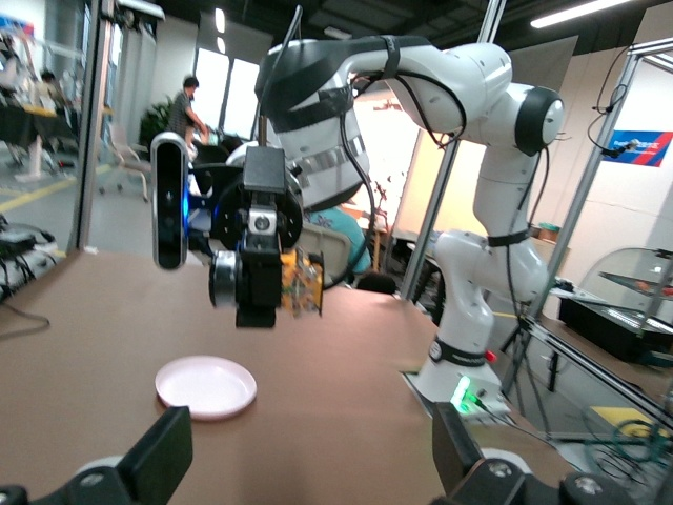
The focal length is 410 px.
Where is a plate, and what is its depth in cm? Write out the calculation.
Pixel: (211, 384)
Edges: (156, 387), (256, 387)
Apparent size = 256 - 156 = 100 px
True size ≈ 18.8 cm
Distance = focal length × true size / apparent size = 410 × 18.8 / 100 = 77.1 cm
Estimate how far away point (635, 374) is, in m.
1.58
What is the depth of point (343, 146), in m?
0.48
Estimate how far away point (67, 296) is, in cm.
104.5
